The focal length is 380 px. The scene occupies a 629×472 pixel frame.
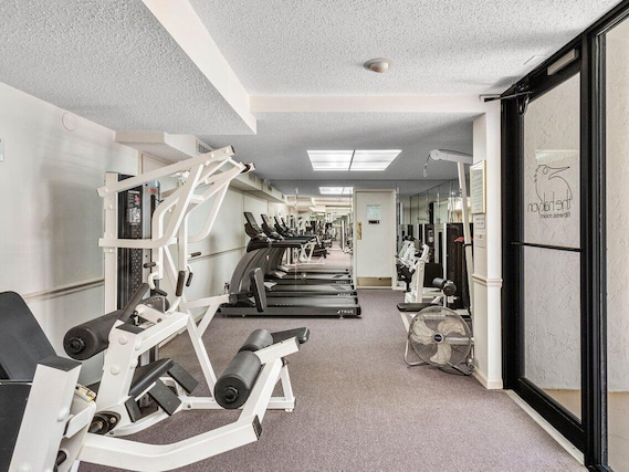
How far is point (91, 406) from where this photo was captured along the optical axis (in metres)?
1.44

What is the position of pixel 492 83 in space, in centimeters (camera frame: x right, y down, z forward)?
(133, -114, 281)

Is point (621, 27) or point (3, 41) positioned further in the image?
point (621, 27)

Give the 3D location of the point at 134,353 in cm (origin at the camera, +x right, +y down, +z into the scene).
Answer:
(-73, 48, 158)

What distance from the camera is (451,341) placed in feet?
10.7

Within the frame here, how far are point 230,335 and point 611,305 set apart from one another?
3725 mm

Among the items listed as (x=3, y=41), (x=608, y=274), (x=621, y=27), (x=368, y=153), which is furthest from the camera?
(x=368, y=153)

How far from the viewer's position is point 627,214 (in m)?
2.51

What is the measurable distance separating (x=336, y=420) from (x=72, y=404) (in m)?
1.62

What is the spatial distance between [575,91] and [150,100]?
9.18ft

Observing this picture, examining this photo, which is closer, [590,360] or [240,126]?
[590,360]

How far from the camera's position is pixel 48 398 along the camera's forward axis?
1.25m

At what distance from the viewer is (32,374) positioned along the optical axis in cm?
185

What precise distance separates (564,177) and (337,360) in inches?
95.8

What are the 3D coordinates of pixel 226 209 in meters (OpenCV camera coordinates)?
(-1.48, -0.45, 6.47)

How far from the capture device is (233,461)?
2.09 m

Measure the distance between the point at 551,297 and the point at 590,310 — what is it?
2.33 feet

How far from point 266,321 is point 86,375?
8.12 feet

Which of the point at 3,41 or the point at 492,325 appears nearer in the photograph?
the point at 3,41

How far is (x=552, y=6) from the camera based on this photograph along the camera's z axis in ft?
5.90

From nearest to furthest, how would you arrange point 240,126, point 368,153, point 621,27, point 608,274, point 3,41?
1. point 3,41
2. point 621,27
3. point 608,274
4. point 240,126
5. point 368,153

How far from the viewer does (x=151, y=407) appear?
2.79m

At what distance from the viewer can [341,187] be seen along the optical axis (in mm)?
8789
